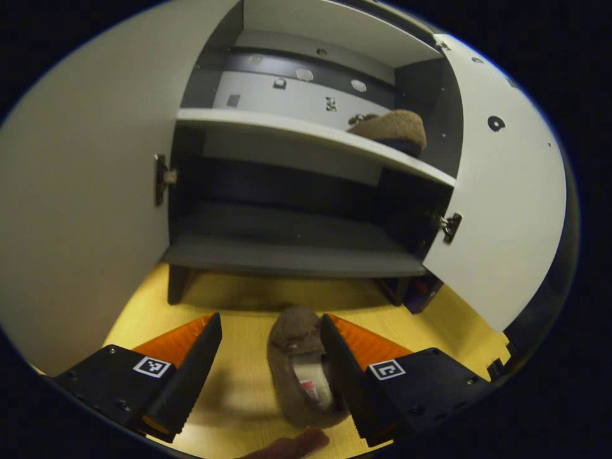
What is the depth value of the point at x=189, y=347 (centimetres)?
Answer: 8.6cm
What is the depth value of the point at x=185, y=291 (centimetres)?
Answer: 30.1cm
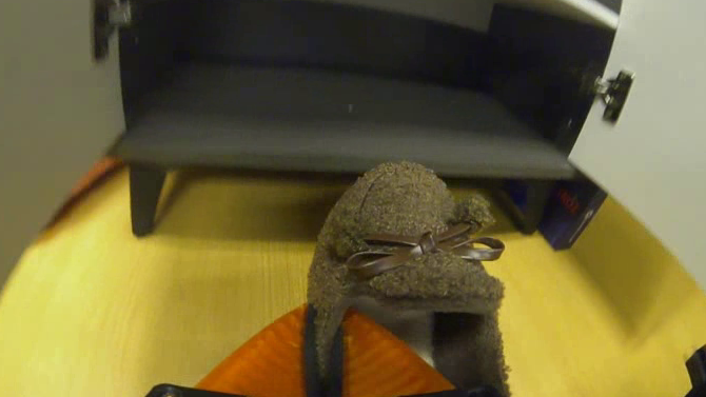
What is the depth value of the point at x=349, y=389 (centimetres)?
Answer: 8.5cm
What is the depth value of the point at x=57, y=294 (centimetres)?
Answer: 21.8cm
